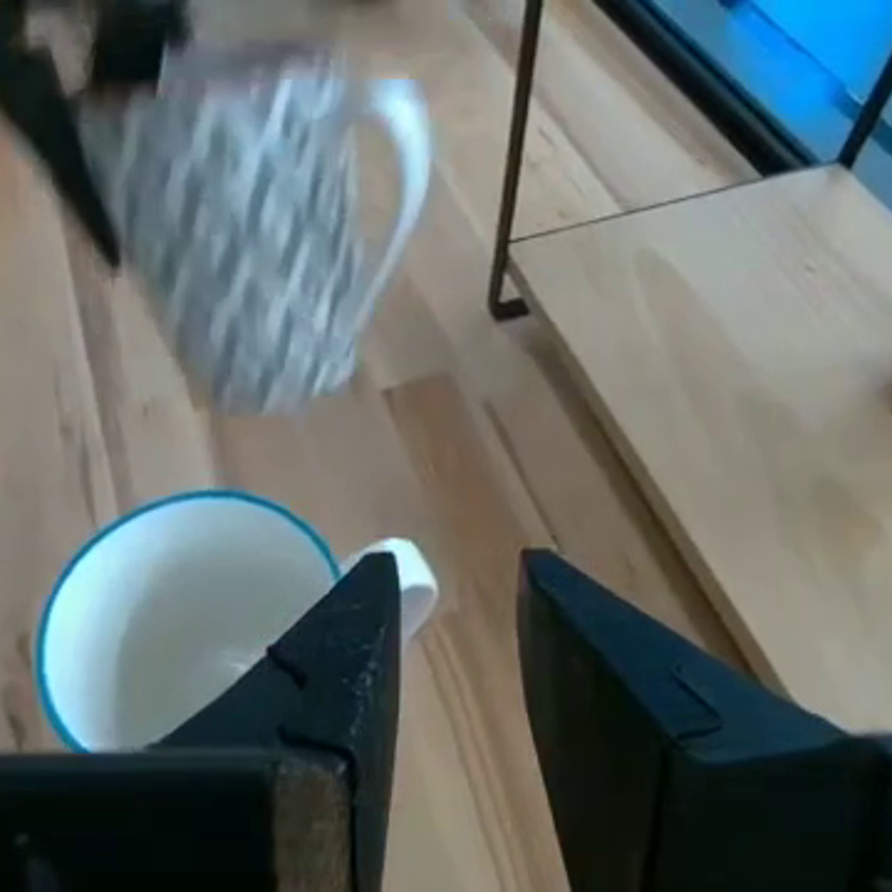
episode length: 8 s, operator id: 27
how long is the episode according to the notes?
8 s
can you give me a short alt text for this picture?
a robot gripper's view of two mugs on a wooden surface next to a low wooden shelf.
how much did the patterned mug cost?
i can't tell its price from a photo.
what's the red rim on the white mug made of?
the rim is blue, not red, and i can't tell the material
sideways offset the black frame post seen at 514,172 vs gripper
right: 45 mm
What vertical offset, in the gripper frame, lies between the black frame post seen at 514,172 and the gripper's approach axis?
up: 45 mm
